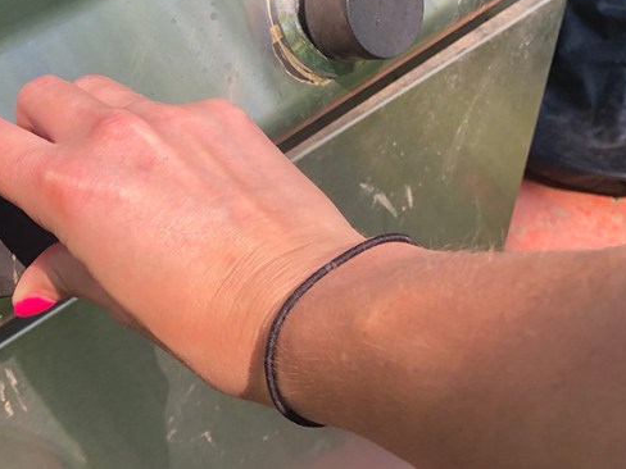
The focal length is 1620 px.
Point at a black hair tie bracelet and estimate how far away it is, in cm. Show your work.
Position in the image: (293, 301)
Edges: (271, 401), (376, 235)
Apparent size = √((376 - 271)² + (401 - 235)²) = 196 px
Actual size ≈ 6.3 cm
Depth = focal length · actual size / apparent size = 1620 · 6.3 / 196 = 52.1 cm
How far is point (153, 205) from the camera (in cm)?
53.5
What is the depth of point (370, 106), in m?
0.764
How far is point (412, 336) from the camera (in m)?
0.487
